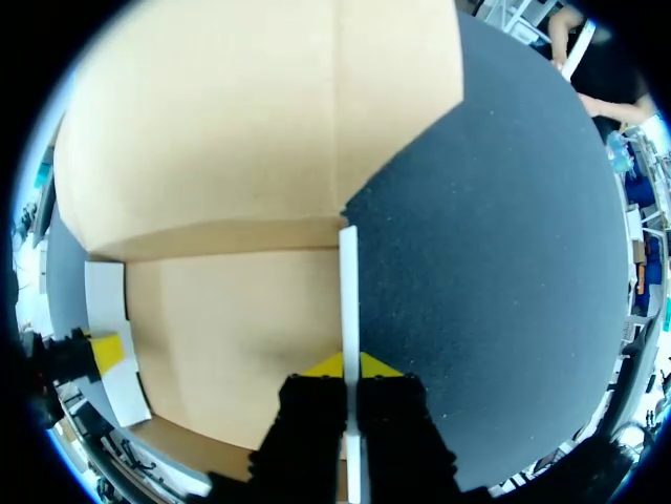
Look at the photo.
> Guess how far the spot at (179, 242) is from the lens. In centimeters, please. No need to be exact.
The spot at (179, 242) appears at a camera distance of 10 cm.
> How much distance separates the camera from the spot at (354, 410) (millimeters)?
The depth of the spot at (354, 410) is 74 mm.
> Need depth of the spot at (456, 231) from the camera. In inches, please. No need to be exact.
From the viewpoint of this photo, the spot at (456, 231) is 4 in away.
